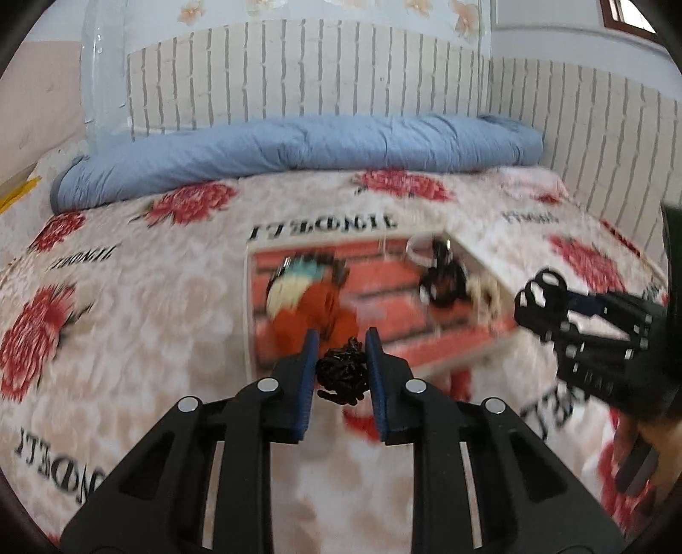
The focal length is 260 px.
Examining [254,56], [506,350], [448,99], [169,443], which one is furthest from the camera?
[448,99]

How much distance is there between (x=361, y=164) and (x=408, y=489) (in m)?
0.78

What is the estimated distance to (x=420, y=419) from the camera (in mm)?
62

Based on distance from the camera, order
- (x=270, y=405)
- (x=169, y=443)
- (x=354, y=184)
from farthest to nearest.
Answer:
(x=354, y=184) → (x=270, y=405) → (x=169, y=443)

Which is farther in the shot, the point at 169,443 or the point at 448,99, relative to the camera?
the point at 448,99

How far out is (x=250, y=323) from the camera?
0.844 ft

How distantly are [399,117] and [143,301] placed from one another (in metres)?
0.98

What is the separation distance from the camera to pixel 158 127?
32.67 inches

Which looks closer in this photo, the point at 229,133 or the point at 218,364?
the point at 218,364

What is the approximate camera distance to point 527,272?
0.38 metres

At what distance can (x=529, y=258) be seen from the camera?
1.368 ft

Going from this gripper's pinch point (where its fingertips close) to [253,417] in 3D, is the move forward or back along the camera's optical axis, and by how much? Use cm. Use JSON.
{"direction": "back", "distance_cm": 7.2}

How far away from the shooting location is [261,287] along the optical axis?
0.33 metres

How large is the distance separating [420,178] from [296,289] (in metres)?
0.64

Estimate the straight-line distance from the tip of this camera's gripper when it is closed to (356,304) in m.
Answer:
0.19

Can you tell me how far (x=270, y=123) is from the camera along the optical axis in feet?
2.44

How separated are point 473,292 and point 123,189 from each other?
0.93m

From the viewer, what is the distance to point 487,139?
0.77 metres

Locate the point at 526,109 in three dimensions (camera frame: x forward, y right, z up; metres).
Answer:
(0.841, 0.885, 0.774)

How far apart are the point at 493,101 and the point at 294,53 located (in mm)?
1045

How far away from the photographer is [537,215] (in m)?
0.61

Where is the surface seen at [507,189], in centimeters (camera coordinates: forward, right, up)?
(74.9, 57.3, 28.3)

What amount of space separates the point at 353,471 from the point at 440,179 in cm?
81.7

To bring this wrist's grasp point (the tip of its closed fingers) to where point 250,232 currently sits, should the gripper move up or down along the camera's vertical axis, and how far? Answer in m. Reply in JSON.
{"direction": "up", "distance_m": 0.104}

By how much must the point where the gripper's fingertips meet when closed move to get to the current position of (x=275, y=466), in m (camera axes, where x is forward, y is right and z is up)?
(0.033, -0.052, -0.121)

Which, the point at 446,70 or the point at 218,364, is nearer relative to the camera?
the point at 218,364

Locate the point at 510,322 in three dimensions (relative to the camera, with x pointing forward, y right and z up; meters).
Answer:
(0.296, 0.227, -0.068)
